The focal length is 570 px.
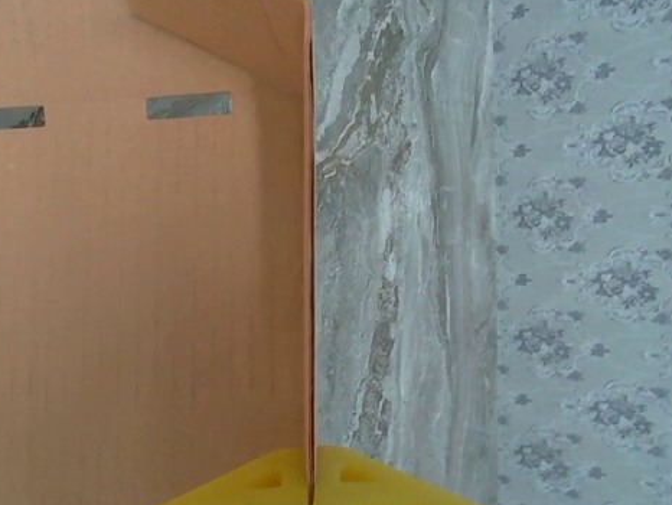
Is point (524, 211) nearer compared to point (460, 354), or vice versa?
point (460, 354)

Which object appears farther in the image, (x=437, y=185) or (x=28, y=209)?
(x=437, y=185)

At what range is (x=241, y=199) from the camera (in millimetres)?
129

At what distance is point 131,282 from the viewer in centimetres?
12.9

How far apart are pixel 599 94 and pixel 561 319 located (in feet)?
0.628

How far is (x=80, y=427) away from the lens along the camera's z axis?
0.126 m

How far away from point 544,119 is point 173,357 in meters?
0.442

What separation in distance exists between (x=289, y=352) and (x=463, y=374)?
357mm

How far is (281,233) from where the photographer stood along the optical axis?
0.126 m

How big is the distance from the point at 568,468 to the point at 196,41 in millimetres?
529

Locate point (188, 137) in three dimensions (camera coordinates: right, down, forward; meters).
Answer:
(-0.035, -0.027, 0.131)

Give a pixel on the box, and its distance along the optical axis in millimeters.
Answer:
[84,321], 129 millimeters

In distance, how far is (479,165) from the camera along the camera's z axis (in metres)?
0.462

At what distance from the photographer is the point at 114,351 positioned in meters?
0.128

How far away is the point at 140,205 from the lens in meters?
0.131

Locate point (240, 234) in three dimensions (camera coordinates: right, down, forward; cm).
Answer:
(-2.2, -0.4, 12.8)

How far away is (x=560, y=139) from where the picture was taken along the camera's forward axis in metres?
0.484

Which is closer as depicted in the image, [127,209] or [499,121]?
[127,209]
